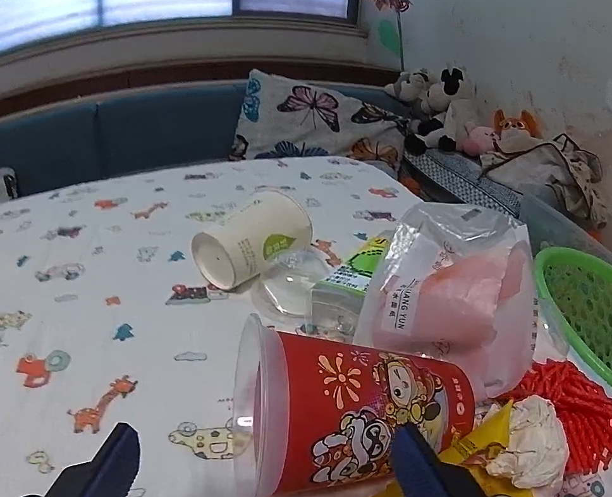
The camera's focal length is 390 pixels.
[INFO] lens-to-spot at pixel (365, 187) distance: 0.56m
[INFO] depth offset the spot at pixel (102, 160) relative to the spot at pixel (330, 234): 0.73m
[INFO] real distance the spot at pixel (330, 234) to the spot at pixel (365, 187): 0.17m
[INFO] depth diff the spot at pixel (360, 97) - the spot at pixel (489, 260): 1.21m
